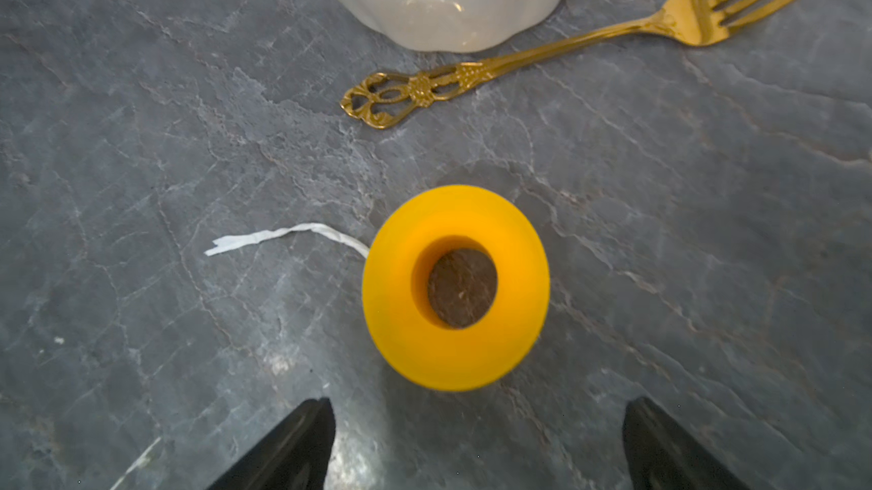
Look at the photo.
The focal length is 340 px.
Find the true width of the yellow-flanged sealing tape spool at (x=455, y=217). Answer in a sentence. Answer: I'd say 0.06 meters.
